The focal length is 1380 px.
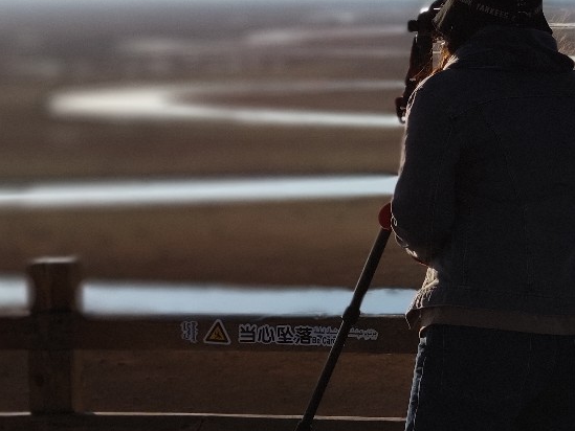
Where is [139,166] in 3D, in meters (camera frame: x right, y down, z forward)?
(-3.53, -1.18, 33.62)

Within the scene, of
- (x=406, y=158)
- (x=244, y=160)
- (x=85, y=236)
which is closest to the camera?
(x=406, y=158)

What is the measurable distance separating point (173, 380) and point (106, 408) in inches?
36.2

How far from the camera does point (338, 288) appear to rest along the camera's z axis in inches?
649

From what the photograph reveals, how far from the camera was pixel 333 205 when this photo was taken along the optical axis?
922 inches

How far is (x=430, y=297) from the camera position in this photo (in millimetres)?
2917

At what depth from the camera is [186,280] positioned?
58.9 ft

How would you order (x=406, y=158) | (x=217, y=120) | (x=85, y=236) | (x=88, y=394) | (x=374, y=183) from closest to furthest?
(x=406, y=158), (x=88, y=394), (x=85, y=236), (x=374, y=183), (x=217, y=120)

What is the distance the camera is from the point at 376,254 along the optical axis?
3.46 meters

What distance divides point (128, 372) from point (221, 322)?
283 inches

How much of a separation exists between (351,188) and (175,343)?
21401 millimetres

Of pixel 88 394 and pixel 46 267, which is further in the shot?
pixel 88 394

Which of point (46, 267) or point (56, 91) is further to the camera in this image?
point (56, 91)

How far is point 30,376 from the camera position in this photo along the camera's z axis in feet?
16.2

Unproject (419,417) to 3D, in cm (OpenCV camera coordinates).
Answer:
(28, 43, 294)

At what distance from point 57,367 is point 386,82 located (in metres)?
52.1

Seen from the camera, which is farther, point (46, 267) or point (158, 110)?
point (158, 110)

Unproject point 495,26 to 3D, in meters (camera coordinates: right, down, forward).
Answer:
(0.45, -0.41, 2.94)

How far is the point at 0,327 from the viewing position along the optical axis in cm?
480

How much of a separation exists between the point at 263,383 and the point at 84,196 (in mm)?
18681

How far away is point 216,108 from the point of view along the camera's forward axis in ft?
159

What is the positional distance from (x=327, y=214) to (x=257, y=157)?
10542 mm

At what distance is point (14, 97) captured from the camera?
60.2 m
